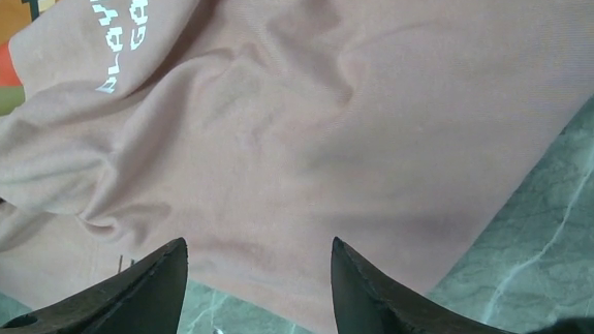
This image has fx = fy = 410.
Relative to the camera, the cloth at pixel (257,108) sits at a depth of 8.3in.
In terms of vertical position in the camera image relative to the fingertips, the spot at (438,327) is further down.
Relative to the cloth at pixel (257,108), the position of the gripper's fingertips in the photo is lower.
